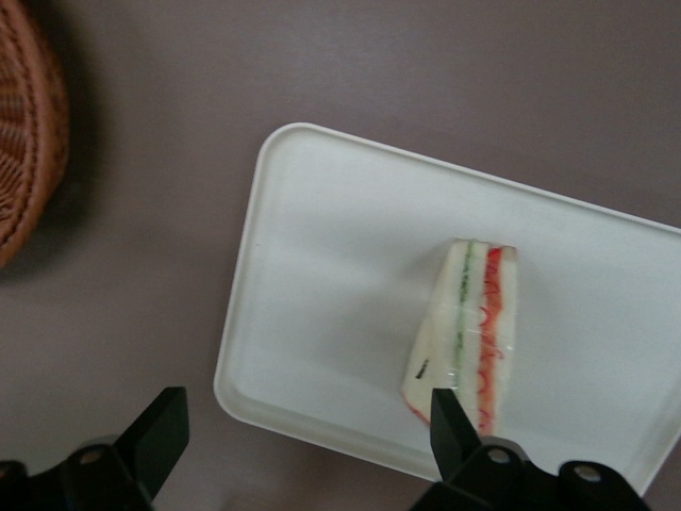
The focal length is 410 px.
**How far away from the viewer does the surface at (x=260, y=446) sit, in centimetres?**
That's 38.9 centimetres.

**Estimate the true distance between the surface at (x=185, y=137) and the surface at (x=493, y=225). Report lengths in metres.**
That's roughly 0.243 metres.

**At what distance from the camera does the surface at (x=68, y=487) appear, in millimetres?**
Somewhere near 93 millimetres.

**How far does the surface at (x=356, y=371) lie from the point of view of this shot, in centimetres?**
It's 35.2 centimetres away.

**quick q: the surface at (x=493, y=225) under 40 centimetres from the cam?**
Yep

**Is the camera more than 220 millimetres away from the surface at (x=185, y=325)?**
Yep

